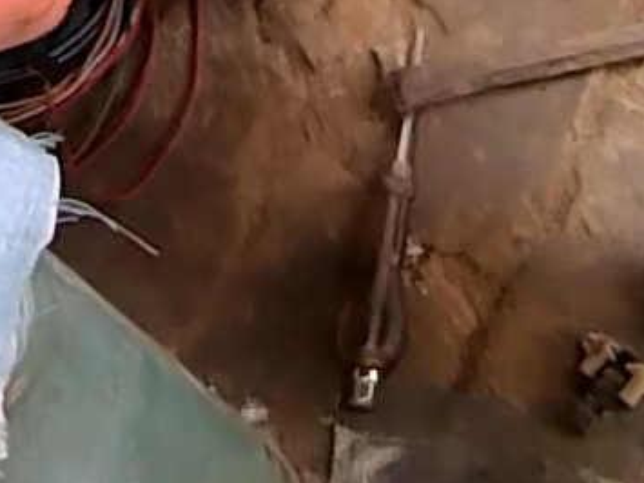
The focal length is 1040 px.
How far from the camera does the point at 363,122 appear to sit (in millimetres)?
554

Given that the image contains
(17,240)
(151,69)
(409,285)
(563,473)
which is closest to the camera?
(17,240)

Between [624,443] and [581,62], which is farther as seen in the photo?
[581,62]

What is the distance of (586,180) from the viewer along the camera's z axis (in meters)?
0.521

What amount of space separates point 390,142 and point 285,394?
14.7 centimetres

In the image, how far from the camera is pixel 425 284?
20.24 inches

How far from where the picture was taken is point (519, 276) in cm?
51.0

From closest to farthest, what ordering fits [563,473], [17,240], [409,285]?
1. [17,240]
2. [563,473]
3. [409,285]

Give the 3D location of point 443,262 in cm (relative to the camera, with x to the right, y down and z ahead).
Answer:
(6.1, 1.0, 52.0)

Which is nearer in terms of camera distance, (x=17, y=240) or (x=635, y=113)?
(x=17, y=240)

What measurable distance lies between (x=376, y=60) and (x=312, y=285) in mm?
135

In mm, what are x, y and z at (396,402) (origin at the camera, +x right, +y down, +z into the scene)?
(34, 74, 482)

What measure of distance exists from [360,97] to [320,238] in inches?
3.38

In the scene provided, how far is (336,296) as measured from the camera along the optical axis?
1.659 feet

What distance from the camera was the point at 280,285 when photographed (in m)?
0.514

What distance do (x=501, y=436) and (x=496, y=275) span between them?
83 millimetres

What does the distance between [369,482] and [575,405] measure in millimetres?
100

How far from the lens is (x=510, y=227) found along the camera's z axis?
0.524 m

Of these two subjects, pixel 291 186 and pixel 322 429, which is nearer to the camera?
pixel 322 429

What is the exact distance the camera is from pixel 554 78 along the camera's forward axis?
0.546 meters

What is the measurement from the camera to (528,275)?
1.674 ft

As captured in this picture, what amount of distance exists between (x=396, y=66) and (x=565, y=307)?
0.161m

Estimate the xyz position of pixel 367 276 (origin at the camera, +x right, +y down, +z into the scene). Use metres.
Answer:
(0.022, 0.017, 0.508)
